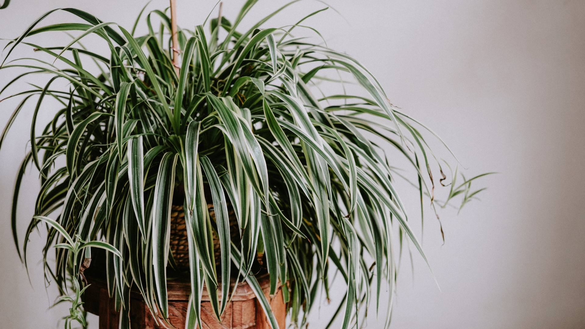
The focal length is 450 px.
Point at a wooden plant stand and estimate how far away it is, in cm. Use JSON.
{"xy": [178, 306], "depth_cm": 63.2}
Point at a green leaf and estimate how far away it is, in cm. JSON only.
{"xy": [162, 226], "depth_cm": 58.1}
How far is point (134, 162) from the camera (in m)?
0.57
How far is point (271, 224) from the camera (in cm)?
63.9
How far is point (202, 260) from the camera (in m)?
0.55
